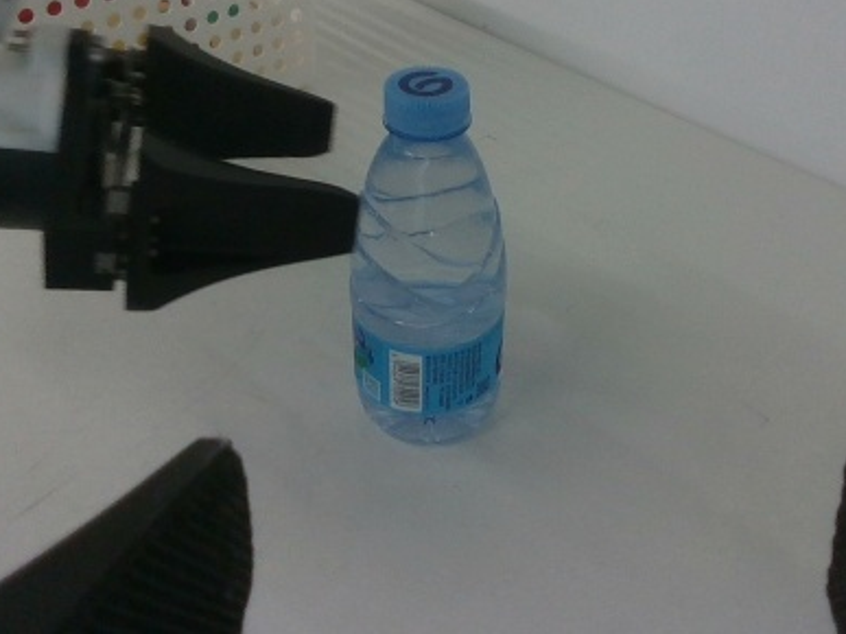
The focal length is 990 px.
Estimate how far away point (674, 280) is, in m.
0.536
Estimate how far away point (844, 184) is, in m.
0.623
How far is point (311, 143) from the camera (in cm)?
38.1
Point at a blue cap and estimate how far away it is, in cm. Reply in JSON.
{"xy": [425, 88], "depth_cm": 34.7}
